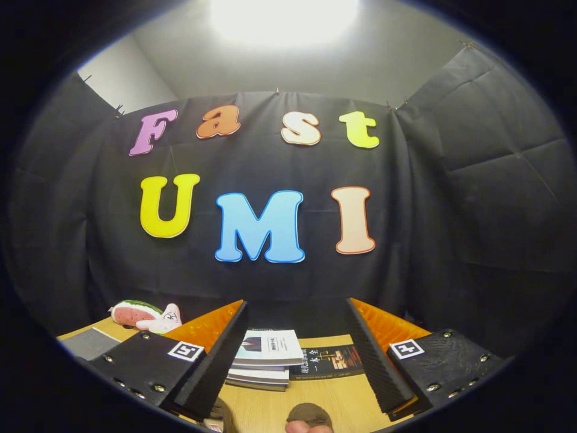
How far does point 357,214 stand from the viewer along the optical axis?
0.777 m

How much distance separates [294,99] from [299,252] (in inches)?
34.28

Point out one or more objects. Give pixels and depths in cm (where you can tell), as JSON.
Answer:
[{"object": "dark flat booklet", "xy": [326, 361], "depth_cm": 41.8}, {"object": "soft watermelon-slice plush toy", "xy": [140, 316]}, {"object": "wooden table", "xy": [324, 400]}]

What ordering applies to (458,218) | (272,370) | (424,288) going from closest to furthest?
(272,370) → (458,218) → (424,288)

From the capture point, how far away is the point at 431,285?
58.3 centimetres

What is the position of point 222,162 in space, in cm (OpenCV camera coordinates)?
(-28.8, -27.2, 79.7)

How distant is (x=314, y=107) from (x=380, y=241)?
2.634 ft

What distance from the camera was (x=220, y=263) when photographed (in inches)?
28.96

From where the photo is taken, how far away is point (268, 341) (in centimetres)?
43.0

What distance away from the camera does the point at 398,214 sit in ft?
2.538

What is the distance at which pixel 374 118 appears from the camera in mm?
853

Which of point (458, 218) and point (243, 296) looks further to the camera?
point (243, 296)

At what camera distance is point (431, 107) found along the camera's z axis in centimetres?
58.0

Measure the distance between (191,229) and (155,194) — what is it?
0.289 meters

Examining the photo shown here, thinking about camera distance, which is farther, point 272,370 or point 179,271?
point 179,271

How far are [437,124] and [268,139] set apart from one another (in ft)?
2.486

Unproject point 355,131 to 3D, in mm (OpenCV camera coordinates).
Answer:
(317, -477, 834)

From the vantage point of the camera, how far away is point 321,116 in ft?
2.778
